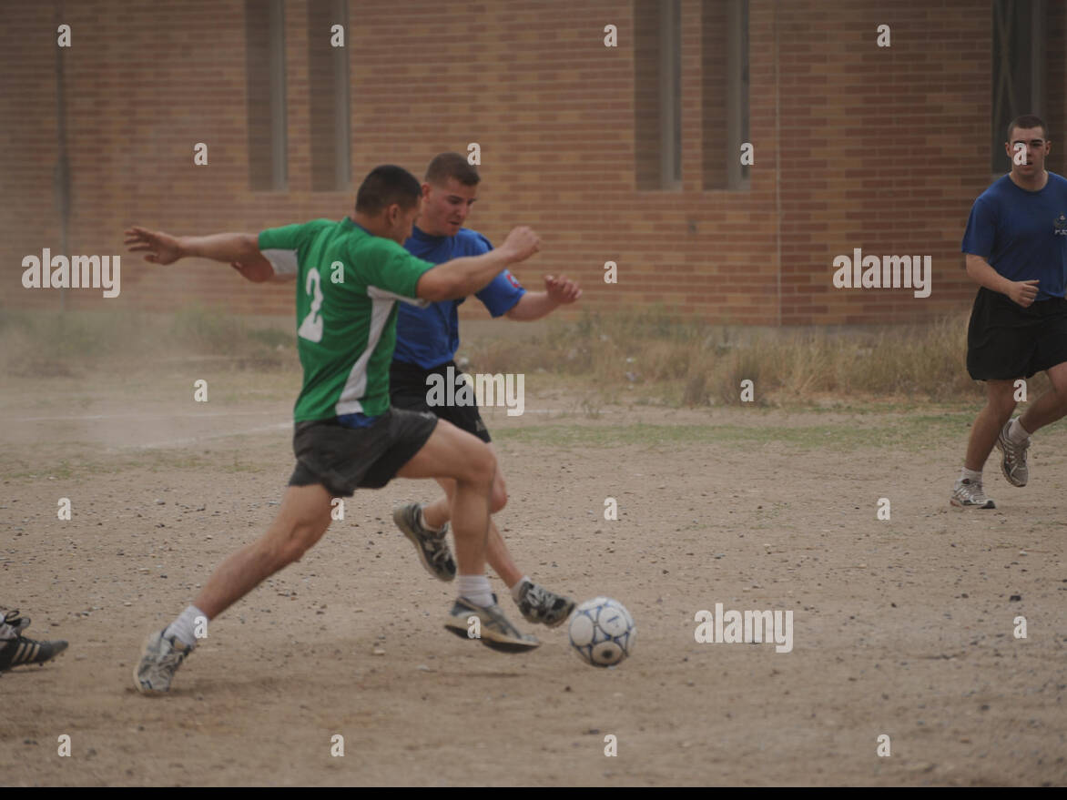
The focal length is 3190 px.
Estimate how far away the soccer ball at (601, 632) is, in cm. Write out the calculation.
Edges: (601, 596), (601, 667)
Physical span ≈ 28.1 cm
Span in pixels = 667 - 596 = 71 px
Depth = focal length * physical span / span in pixels = 3190 * 28.1 / 71 = 1262.5 cm
